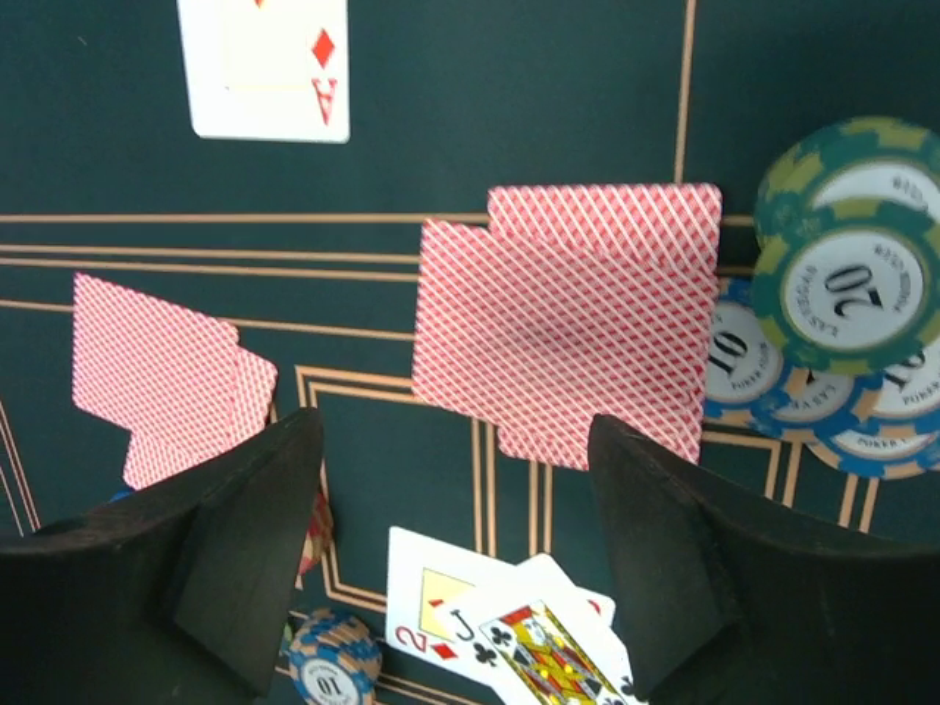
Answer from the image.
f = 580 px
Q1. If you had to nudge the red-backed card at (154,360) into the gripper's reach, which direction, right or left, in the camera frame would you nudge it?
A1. Right.

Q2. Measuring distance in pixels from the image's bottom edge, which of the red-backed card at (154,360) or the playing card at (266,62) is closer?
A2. The red-backed card.

